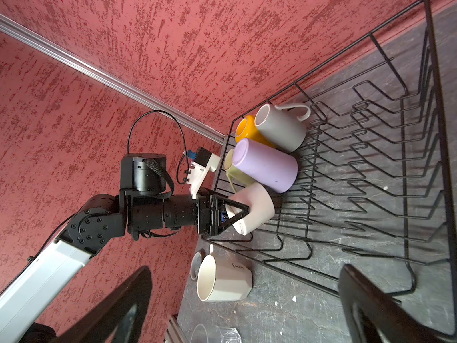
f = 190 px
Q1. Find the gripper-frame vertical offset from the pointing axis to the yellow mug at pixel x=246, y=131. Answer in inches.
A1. 2.2 down

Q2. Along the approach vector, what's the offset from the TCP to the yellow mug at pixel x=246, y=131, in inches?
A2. 15.9

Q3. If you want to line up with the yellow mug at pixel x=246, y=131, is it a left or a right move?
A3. right

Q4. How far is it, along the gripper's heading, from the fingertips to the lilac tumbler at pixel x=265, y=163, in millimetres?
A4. 284

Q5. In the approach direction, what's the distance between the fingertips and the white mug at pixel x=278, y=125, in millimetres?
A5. 341

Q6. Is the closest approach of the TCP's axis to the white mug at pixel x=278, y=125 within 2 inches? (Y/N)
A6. N

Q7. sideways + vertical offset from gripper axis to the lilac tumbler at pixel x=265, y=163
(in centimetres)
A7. 5.1 right, then 8.0 down

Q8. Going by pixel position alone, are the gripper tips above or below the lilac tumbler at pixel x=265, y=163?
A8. below

